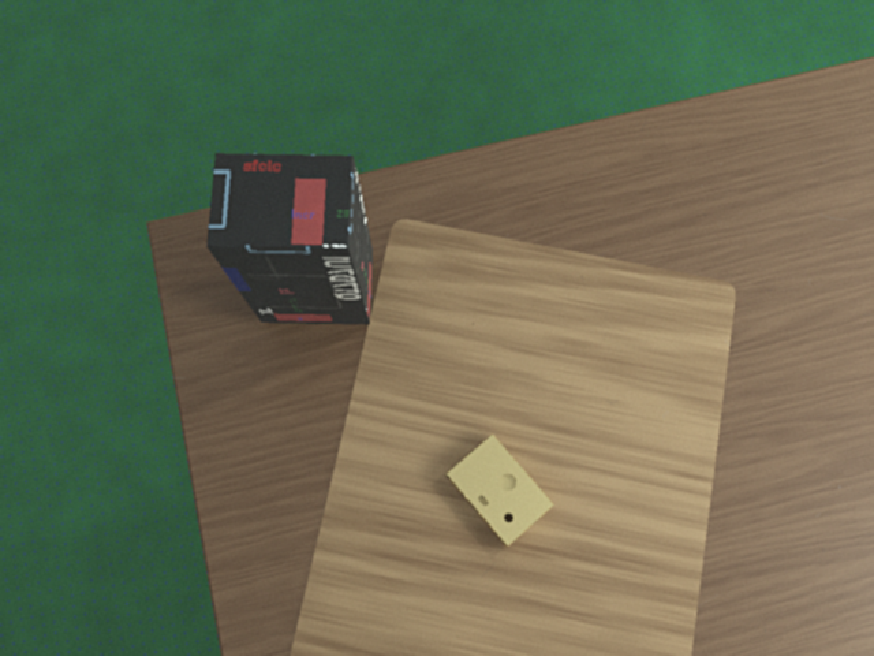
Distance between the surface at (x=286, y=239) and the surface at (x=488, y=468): 215 mm
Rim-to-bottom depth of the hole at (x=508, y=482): 3 mm
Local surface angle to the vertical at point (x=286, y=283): 0 deg
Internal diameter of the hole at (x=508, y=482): 11 mm
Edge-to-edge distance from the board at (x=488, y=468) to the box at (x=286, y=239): 117 mm
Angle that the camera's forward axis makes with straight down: 15 deg
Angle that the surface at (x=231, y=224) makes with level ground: 0 deg
